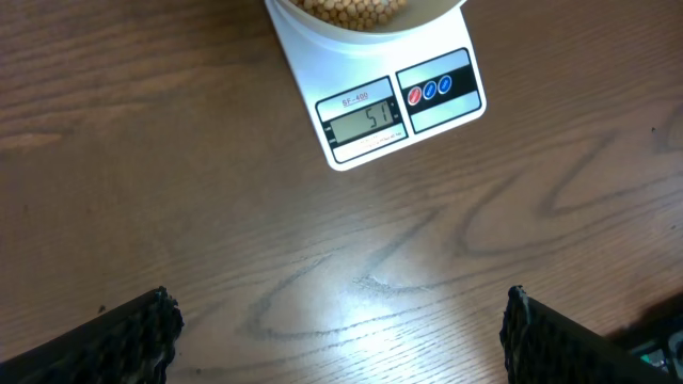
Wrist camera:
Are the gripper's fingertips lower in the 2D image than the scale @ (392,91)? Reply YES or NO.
YES.

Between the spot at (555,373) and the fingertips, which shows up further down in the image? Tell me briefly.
The spot at (555,373) is further down in the image.

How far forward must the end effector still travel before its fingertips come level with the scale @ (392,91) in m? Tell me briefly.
Around 0.228 m forward.

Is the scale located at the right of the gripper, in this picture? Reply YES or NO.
YES

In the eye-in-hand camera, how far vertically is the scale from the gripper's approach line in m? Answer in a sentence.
Nudge it 0.020 m up.

